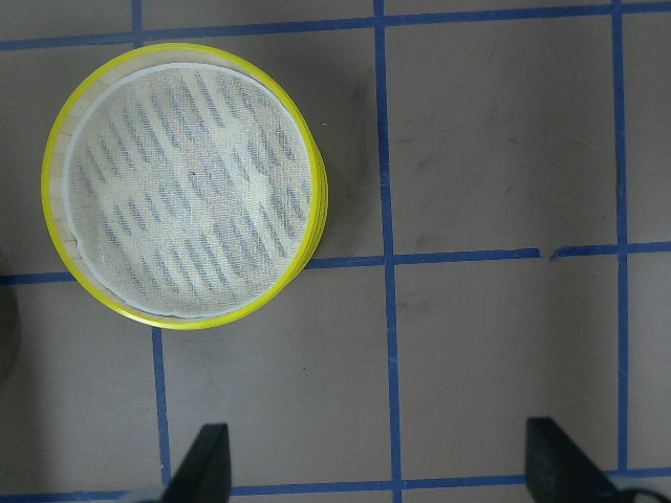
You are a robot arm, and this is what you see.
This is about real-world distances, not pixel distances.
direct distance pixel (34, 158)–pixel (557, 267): 21.5 inches.
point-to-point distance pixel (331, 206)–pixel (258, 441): 10.2 inches.
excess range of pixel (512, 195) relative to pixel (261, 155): 3.4 inches.
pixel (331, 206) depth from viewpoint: 19.4 inches.
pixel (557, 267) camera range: 19.5 inches.
